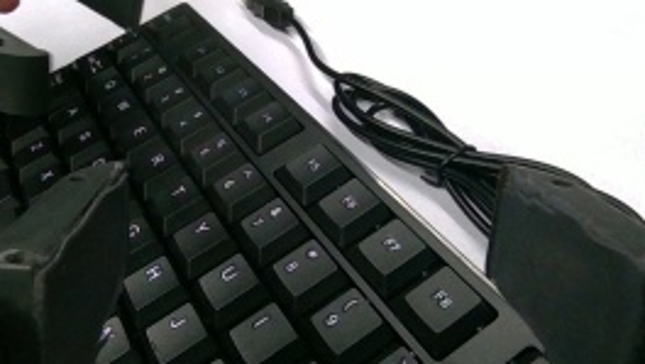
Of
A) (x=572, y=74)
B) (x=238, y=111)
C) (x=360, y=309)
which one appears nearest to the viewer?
(x=360, y=309)

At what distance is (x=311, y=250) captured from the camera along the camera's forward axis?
5.88 inches

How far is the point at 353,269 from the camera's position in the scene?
0.484 feet

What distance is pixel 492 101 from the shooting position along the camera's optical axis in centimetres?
20.9

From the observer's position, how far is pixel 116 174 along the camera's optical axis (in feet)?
0.26

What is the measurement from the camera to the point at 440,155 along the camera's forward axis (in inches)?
7.00

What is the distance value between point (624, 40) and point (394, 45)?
8.8 cm

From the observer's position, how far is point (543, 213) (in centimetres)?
8.3

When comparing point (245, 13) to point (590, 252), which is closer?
point (590, 252)

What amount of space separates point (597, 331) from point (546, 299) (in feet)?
0.03

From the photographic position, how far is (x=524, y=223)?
0.09 m

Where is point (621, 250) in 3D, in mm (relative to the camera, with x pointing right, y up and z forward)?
(36, -8, 70)

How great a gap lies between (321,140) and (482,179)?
0.05 metres

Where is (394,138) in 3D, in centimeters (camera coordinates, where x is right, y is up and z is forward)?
(2.4, 1.6, 18.9)

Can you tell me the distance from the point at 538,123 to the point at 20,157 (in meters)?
0.20

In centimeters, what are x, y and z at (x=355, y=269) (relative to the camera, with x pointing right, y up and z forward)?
(0.8, -2.4, 14.8)

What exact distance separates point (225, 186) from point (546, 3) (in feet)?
0.56

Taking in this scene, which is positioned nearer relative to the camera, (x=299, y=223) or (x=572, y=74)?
(x=299, y=223)

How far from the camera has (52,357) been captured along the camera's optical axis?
59 millimetres

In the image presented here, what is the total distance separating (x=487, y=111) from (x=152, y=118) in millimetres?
128

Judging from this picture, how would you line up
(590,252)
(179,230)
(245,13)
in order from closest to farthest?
(590,252), (179,230), (245,13)

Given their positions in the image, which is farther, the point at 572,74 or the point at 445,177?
the point at 572,74

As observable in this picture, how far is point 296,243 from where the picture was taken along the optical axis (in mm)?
155
